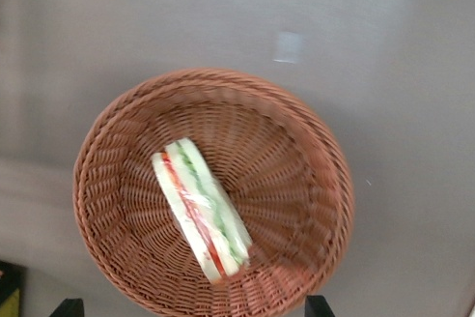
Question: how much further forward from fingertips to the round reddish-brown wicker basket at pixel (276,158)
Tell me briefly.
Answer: 0.258 m along the approach axis.

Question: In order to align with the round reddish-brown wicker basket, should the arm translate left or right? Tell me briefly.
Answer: Easy: right.

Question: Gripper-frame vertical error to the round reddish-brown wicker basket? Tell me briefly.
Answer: Move 0.017 m up.

